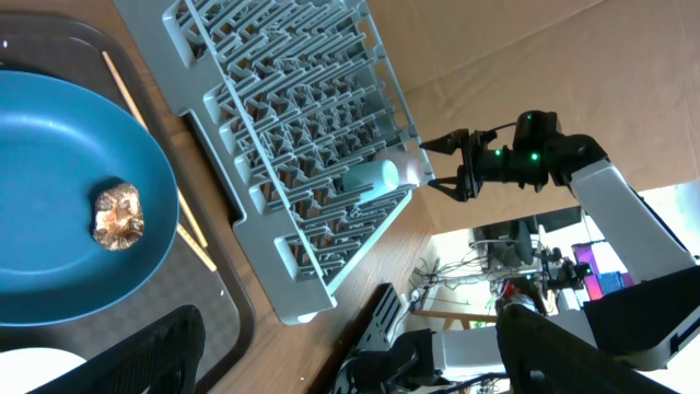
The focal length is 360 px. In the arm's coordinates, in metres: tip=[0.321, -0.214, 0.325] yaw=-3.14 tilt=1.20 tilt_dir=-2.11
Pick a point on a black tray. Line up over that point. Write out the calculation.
Black tray: at (51, 45)
Going straight down, the gripper lands at: (24, 352)
Gap right in the picture: about -0.063 m (measured in the arm's xy plane; from this camera angle, the point appears right of the landing spot)
Gap up in the picture: about 0.273 m
Picture right, in the arm's axes = (cos(yaw), sin(yaw)) = (cos(-3.14), sin(-3.14)) = (-1.000, -0.002)
Picture up, in the arm's axes = (-sin(yaw), cos(yaw)) = (0.002, -1.000)
Move = gap right * picture right + gap up * picture up = -0.063 * (-1.000, -0.002) + 0.273 * (0.002, -1.000) = (0.064, -0.273) m
Goal = tip + move = (0.321, -0.214) + (0.064, -0.273) = (0.385, -0.487) m
Length of the move = sqrt(0.064^2 + (-0.273)^2) = 0.280 m
Lined up already (within 0.02 m)? 0.280 >= 0.02, so no
